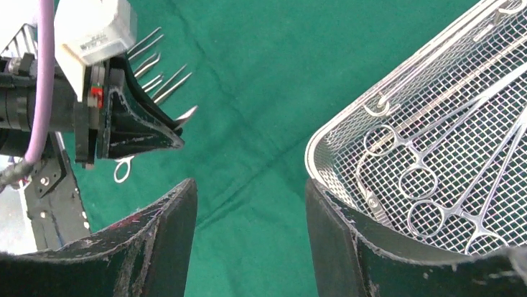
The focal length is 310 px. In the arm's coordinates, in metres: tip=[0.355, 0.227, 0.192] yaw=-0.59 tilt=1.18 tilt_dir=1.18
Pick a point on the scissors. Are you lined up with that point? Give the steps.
Scissors: at (383, 129)
Going straight down, the gripper lands at: (330, 207)
Error right in the image ≈ 0.055 m
Error up in the image ≈ 0.069 m
Image right, in the arm's axes = (cos(yaw), sin(yaw)) = (cos(-0.59), sin(-0.59)) = (0.831, -0.556)
Image up, in the arm's axes = (-sin(yaw), cos(yaw)) = (0.556, 0.831)
Move = error right * image right + error up * image up = 0.055 * (0.831, -0.556) + 0.069 * (0.556, 0.831) = (0.084, 0.027) m
New position = tip + move = (0.355, 0.227) + (0.084, 0.027) = (0.439, 0.254) m
Length of the move = sqrt(0.084^2 + 0.027^2) = 0.088 m
Lined up (within 0.02 m)? 0.088 >= 0.02, so no
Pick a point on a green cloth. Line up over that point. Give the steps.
Green cloth: at (289, 37)
Going straight down, the gripper lands at: (330, 207)
Error right in the image ≈ -0.035 m
Error up in the image ≈ 0.194 m
Image right, in the arm's axes = (cos(yaw), sin(yaw)) = (cos(-0.59), sin(-0.59)) = (0.831, -0.556)
Image up, in the arm's axes = (-sin(yaw), cos(yaw)) = (0.556, 0.831)
Move = error right * image right + error up * image up = -0.035 * (0.831, -0.556) + 0.194 * (0.556, 0.831) = (0.079, 0.181) m
New position = tip + move = (0.355, 0.227) + (0.079, 0.181) = (0.434, 0.408) m
Length of the move = sqrt(0.079^2 + 0.181^2) = 0.197 m
Lined up to begin with (within 0.02 m)? 0.197 >= 0.02, so no
